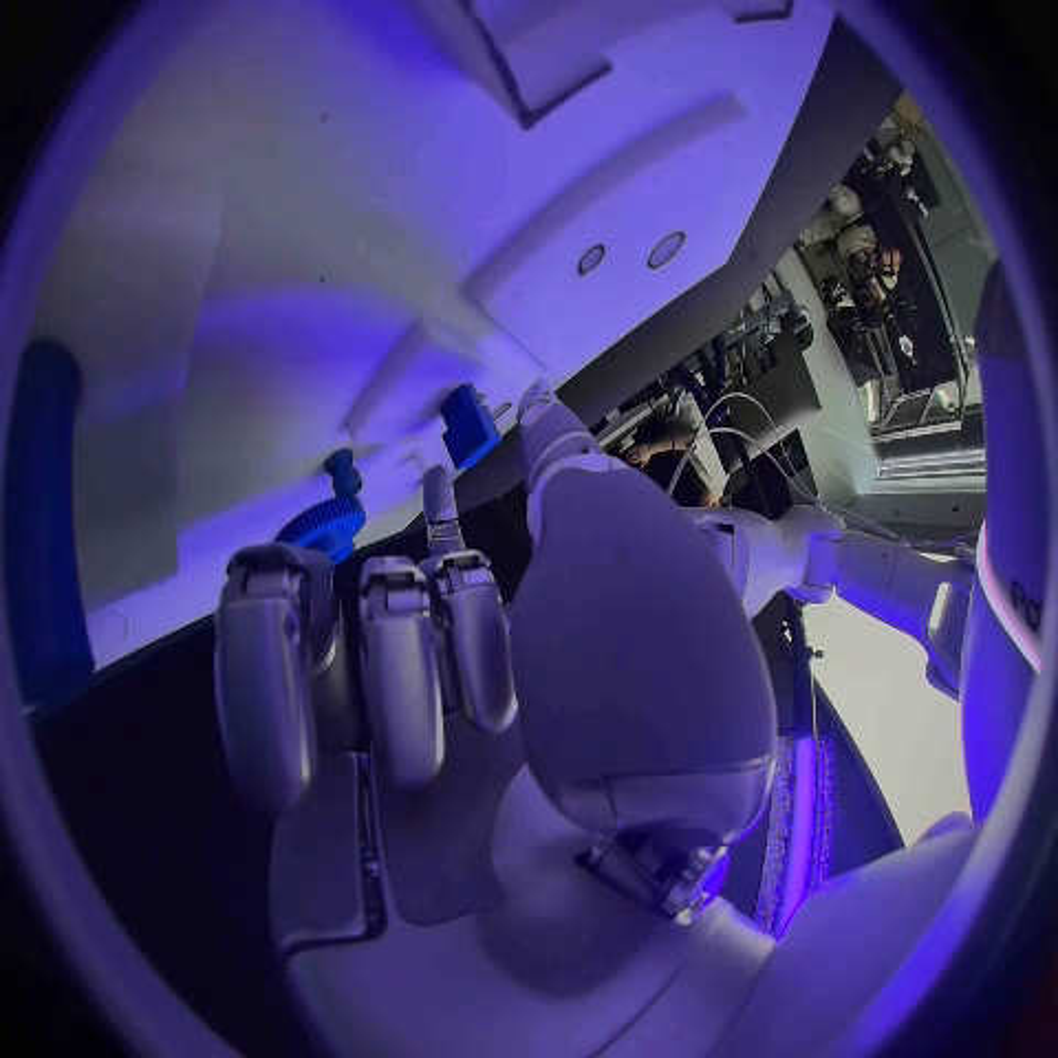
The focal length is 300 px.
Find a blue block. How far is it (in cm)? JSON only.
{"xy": [472, 430], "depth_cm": 12.5}
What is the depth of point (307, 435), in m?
0.094
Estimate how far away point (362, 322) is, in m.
0.071
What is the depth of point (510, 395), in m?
0.169
